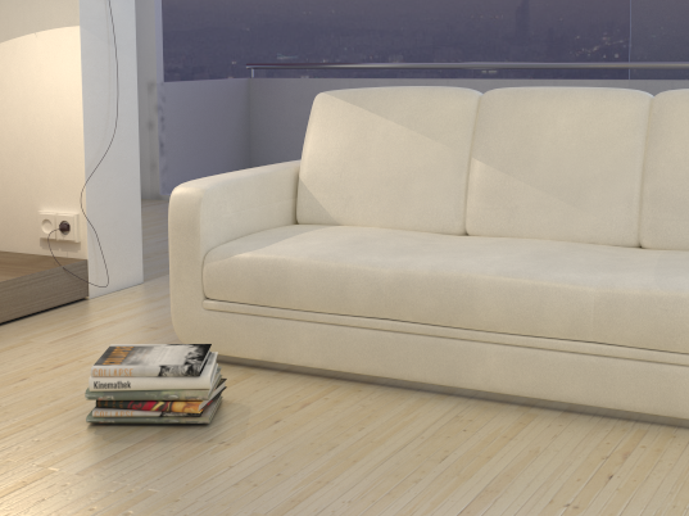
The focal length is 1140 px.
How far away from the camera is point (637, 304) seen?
9.75 ft

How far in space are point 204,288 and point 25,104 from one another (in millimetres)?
1475

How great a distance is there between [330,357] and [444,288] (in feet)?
1.46

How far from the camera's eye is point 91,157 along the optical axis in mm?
4524

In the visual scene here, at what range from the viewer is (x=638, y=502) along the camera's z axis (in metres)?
2.53

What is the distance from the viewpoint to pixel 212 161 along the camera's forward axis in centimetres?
804

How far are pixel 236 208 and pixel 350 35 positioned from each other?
756cm

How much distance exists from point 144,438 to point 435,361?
850mm

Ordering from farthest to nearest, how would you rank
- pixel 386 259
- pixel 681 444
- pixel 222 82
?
pixel 222 82 → pixel 386 259 → pixel 681 444

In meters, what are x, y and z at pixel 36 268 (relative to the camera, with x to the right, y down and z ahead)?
(-1.18, 0.04, 4.37)

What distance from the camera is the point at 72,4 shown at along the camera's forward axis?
4.39 m

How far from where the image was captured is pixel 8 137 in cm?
465

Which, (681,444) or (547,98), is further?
(547,98)

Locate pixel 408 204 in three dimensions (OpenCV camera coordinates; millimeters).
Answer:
(216, -180, 3836)

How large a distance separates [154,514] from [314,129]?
6.15 ft

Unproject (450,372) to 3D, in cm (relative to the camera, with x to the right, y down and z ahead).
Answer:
(30, 32, 326)

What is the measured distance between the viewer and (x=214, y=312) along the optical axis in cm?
361

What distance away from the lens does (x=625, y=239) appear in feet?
11.6

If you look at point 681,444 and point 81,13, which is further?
point 81,13

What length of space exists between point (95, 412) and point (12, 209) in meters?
1.90

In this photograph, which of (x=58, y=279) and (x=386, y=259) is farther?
(x=58, y=279)

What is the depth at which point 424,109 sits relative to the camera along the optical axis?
3869 mm

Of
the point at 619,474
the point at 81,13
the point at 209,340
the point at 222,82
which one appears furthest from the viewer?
the point at 222,82
